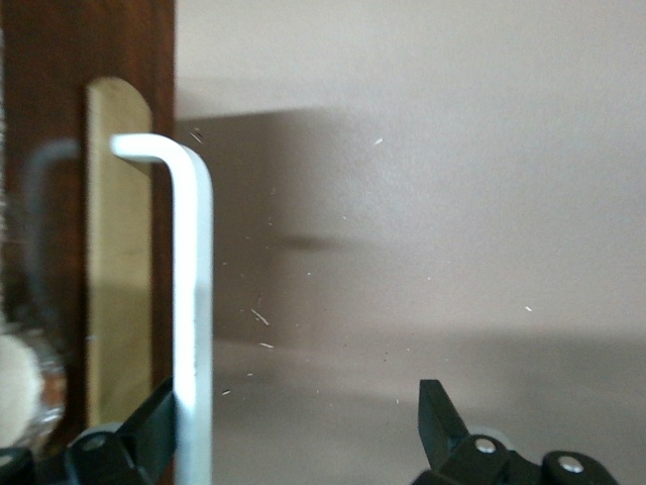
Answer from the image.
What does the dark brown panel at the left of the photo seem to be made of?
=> Wood
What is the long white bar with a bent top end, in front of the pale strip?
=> A handle
Distance from the handle bar at (194, 304) to the spot at (527, 344)? Tell me briefly.
=> It comes to 0.209 m.
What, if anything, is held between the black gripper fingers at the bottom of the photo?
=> Nothing
Need the closer of the handle bar at (194, 304) and the spot at (293, 155) to the camera. Tell me briefly.
=> The handle bar at (194, 304) is nearer.
the depth at the spot at (470, 373)? Tell me briefly.
=> Depth: 0.253 m.
